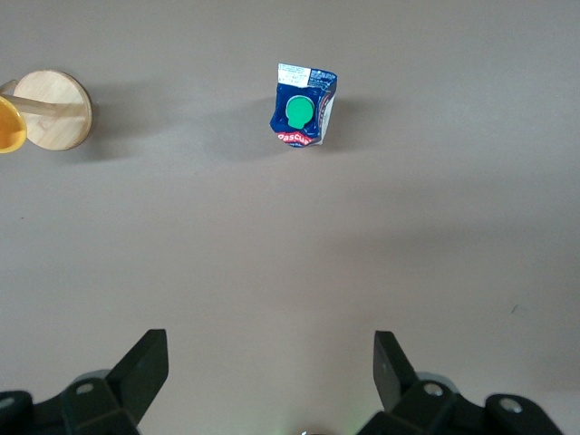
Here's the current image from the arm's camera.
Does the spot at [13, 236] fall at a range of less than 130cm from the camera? Yep
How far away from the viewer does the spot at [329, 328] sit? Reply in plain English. Seen from the camera, the spot at [329, 328] lies at a depth of 65.9cm.
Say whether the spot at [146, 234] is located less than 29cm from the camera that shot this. Nope
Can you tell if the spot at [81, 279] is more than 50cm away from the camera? Yep
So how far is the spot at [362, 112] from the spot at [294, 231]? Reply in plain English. A straight line from the spot at [362, 112] to the spot at [294, 231] would be 23.2cm long.
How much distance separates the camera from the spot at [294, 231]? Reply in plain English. In this image, the depth of the spot at [294, 231] is roughly 62.4cm.
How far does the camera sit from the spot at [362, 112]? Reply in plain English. The camera's distance to the spot at [362, 112] comes out to 58.1cm.
